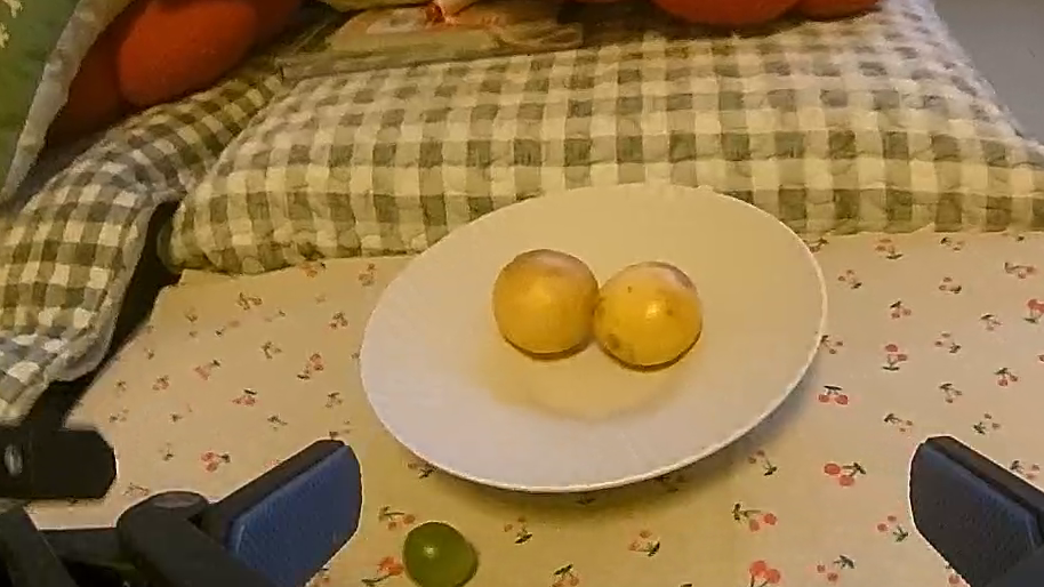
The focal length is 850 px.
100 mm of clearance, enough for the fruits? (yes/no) Yes.
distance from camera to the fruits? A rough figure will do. Approximately 397 mm.
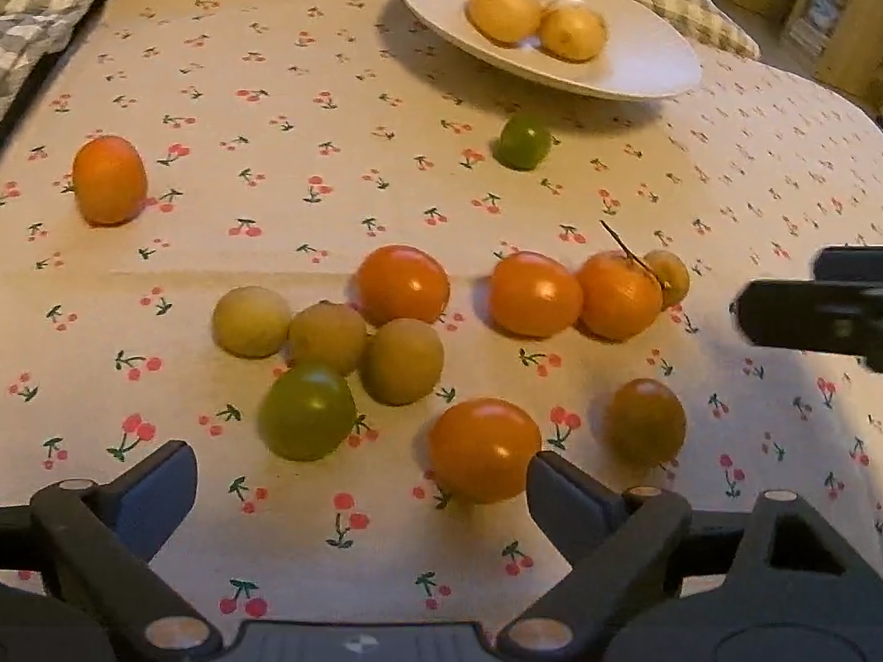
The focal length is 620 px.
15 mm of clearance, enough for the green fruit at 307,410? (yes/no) No.
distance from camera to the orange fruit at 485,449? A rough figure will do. Approximately 183 mm.
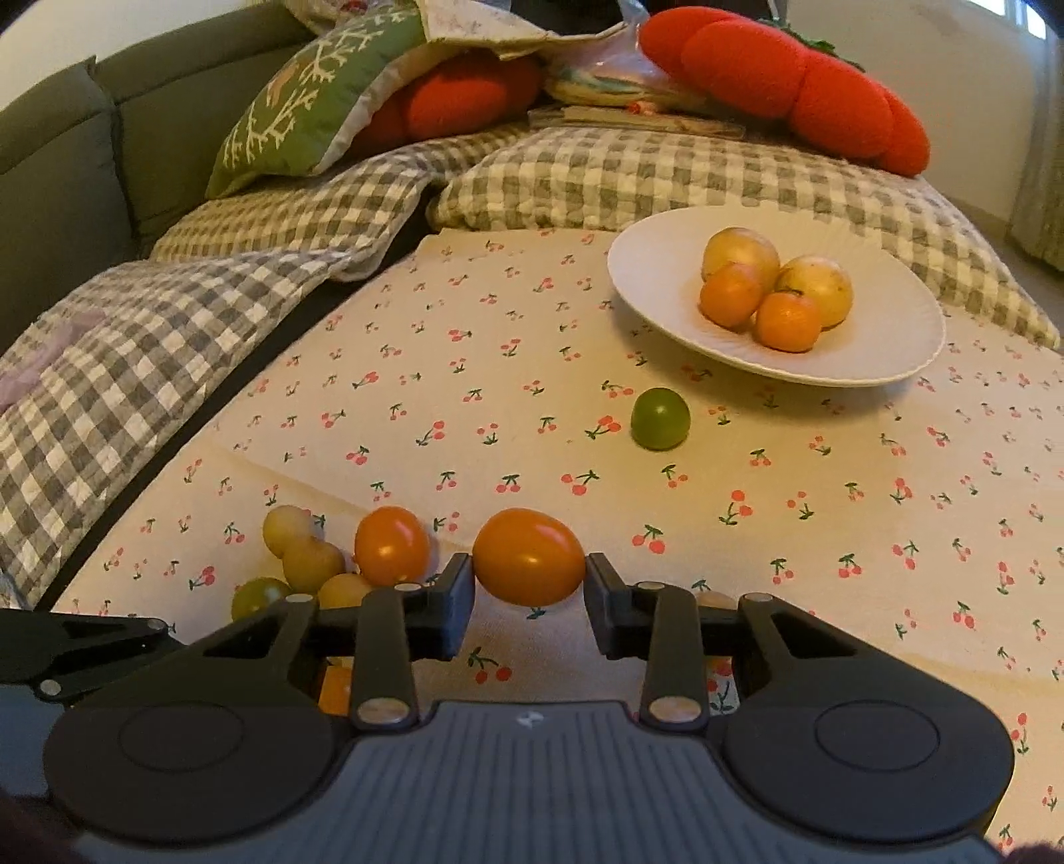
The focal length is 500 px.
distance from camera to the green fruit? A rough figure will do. Approximately 216 mm.
